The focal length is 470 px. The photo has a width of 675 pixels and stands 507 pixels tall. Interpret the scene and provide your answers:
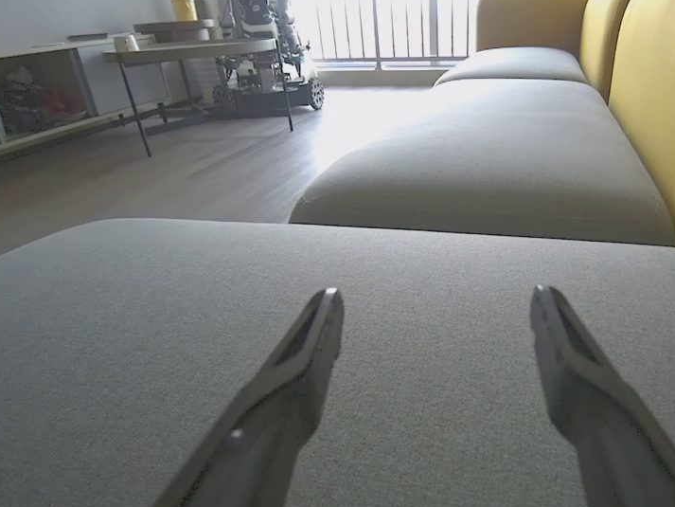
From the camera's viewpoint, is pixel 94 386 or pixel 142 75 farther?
pixel 142 75

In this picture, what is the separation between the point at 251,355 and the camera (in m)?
0.328

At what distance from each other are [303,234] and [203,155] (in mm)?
1840

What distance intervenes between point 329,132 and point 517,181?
1.766 metres

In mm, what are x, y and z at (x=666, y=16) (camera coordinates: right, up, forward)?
(571, 416, 704)

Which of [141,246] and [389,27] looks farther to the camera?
[389,27]

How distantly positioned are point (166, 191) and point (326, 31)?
2.233 metres

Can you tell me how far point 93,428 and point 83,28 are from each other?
2972 mm

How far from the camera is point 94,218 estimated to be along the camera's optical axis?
1.704 m

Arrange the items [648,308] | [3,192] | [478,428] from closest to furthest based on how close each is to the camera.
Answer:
[478,428] → [648,308] → [3,192]

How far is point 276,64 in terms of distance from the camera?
2841 mm

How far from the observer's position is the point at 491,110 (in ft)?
3.173

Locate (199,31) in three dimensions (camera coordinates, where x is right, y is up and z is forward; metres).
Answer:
(-0.761, 1.238, 2.710)

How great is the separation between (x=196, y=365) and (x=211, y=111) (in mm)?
2809

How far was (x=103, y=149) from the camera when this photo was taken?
2.513 meters

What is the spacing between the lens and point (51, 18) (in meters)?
2.550

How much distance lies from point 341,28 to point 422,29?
0.622 metres

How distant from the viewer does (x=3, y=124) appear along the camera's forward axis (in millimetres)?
2238

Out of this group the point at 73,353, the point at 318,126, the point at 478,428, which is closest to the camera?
the point at 478,428

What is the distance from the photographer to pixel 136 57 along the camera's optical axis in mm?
2156

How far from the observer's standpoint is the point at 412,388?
0.276 metres

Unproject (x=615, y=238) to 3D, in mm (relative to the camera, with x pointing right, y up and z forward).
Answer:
(354, 17, 548)

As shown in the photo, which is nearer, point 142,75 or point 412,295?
point 412,295
